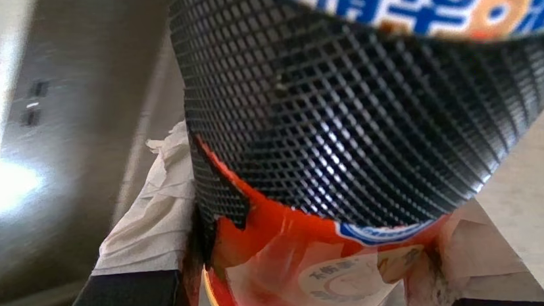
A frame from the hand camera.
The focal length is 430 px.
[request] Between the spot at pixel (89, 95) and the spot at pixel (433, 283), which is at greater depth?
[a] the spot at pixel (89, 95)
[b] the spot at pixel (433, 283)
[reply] a
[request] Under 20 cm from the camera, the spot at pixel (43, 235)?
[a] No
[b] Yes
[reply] a
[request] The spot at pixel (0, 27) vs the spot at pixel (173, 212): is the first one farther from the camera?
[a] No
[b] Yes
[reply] b
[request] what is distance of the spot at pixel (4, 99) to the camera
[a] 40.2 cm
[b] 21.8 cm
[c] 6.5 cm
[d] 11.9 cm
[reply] a
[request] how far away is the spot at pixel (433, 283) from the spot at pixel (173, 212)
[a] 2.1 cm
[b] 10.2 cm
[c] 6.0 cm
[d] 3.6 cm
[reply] c
